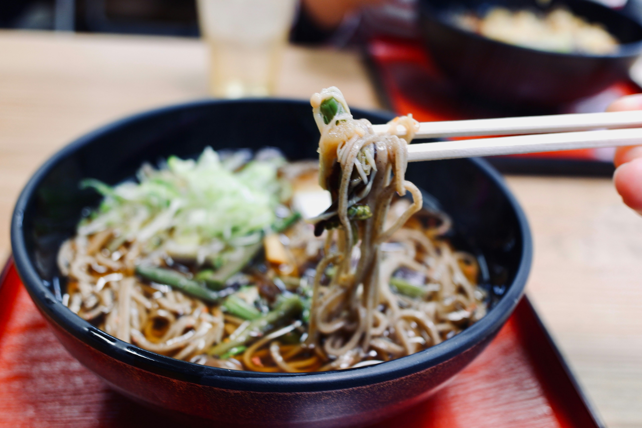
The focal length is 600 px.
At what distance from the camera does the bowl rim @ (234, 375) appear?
About 20.6 centimetres.
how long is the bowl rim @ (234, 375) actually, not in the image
About 17.5 centimetres.
